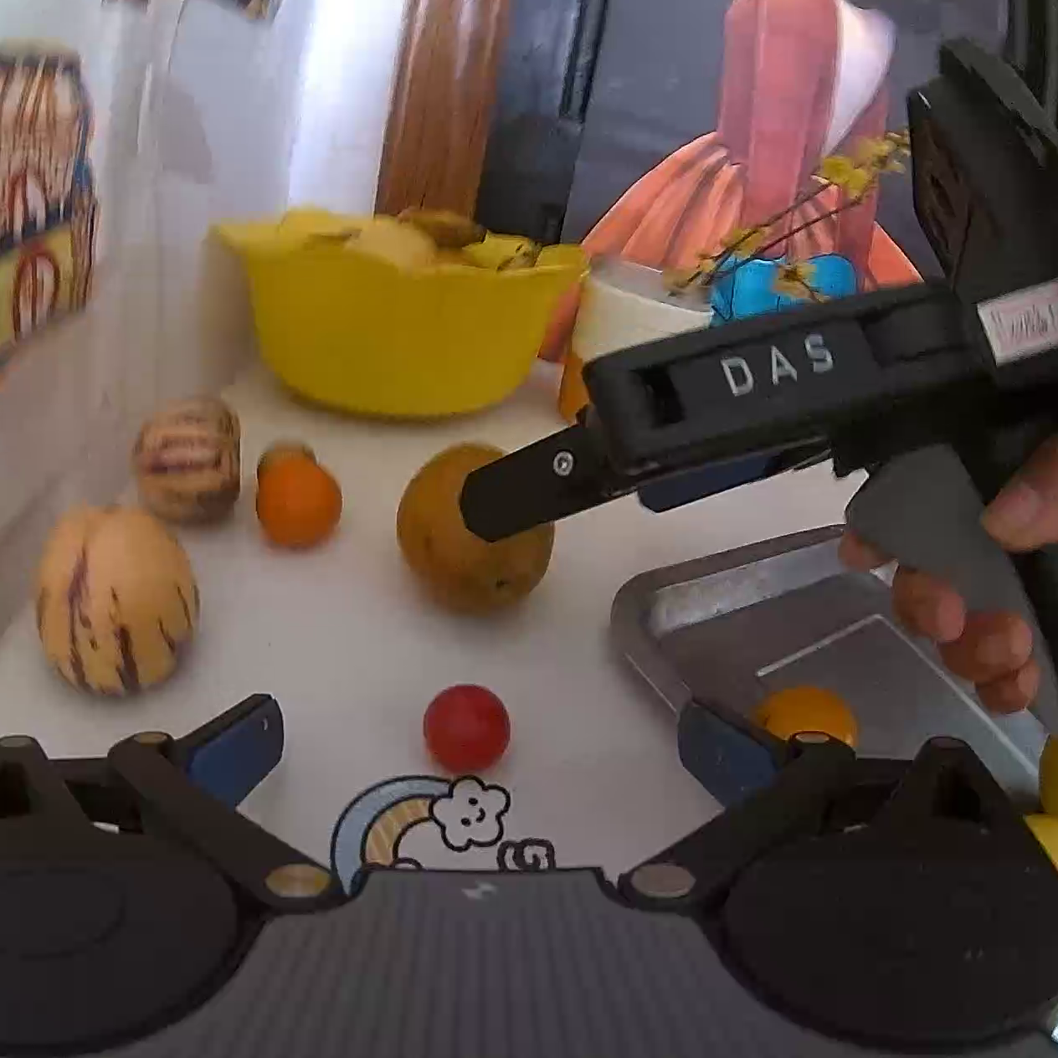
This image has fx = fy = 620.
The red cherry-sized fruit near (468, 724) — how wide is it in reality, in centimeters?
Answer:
2.3
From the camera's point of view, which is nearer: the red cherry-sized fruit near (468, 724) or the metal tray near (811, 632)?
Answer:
red cherry-sized fruit
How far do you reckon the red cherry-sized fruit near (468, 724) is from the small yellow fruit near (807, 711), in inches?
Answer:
3.9
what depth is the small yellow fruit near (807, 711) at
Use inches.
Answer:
6.3
